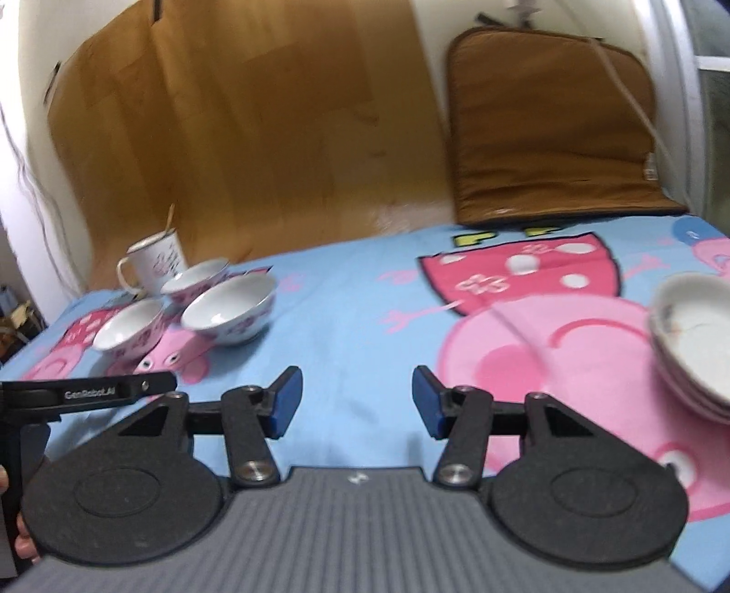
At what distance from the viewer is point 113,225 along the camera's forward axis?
588 millimetres

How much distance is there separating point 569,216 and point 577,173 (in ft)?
0.41

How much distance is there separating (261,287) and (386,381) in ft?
0.52

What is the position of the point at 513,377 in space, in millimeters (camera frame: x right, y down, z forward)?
(94, 50, 181)

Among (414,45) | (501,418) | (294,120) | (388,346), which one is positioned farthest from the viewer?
(294,120)

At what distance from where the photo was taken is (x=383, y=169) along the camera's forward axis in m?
0.49

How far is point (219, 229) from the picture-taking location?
0.56 meters

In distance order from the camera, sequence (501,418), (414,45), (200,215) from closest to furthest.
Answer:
(501,418) < (414,45) < (200,215)

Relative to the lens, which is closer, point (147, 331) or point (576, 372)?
point (576, 372)

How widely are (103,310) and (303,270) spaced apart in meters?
0.40

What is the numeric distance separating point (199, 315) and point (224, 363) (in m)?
0.06

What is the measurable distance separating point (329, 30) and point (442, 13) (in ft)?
0.55

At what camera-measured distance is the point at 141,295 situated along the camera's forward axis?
0.51 m

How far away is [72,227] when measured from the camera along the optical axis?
1.974 feet

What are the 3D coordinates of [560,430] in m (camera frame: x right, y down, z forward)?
(0.054, 0.037, 0.072)

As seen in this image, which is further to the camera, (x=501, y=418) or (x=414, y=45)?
(x=414, y=45)

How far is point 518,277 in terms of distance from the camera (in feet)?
0.90

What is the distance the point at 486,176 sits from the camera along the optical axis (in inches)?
17.85

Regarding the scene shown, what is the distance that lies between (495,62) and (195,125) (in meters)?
0.48

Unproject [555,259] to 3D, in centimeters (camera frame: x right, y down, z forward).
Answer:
(19.2, -3.1, 28.2)

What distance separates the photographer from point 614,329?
18.4cm

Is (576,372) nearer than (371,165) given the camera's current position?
Yes

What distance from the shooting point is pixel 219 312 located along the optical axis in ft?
1.02
